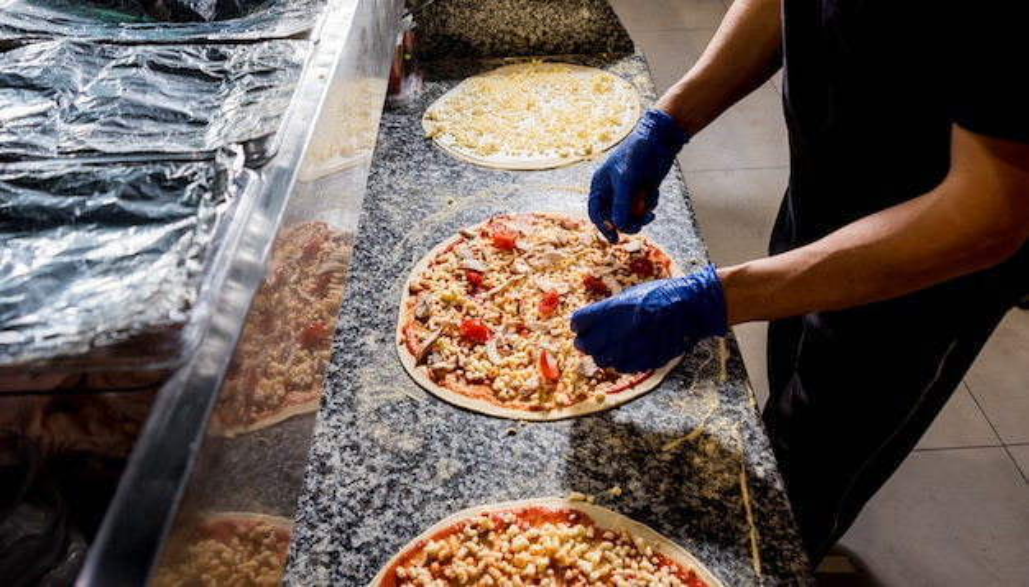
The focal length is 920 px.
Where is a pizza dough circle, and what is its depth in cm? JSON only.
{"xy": [512, 411], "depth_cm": 95.2}
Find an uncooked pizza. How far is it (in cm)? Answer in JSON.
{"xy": [520, 314], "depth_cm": 106.5}
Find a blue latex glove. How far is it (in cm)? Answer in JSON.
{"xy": [651, 321], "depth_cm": 91.3}
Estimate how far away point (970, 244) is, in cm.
79.6
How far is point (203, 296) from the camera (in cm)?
66.1
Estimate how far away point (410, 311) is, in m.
1.069
